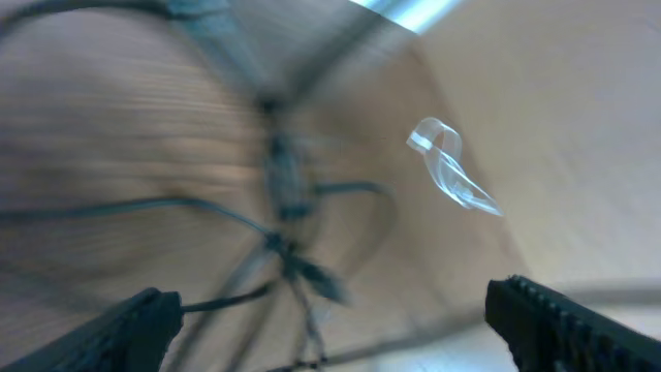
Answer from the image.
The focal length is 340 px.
> Need the farther of point <243, 24> and point <155, 166> from the camera. Reply in plain English.
Farther: point <243, 24>
> Distance from camera: which is greater, point <616, 144> or point <40, 125>? Reply in plain English.
Point <616, 144> sits farther back.
> Please tell me the depth of point <136, 354> as seen from the camera. Reply in plain English.
Depth: 7.9 cm.
> Depth of point <398, 330> from the viewer? Reply in plain English.
38.1 cm.
> please estimate depth for point <12, 136>
Reply in plain English.
Close to 20.5 cm.
> How far off is point <12, 136> from point <40, 125>? Reply in plain English.
The distance is about 1.7 cm.
> I need the actual distance from point <155, 166> to point <616, 144>, not the on-screen one. Reply in plain English.
Best guess: 75.4 cm.
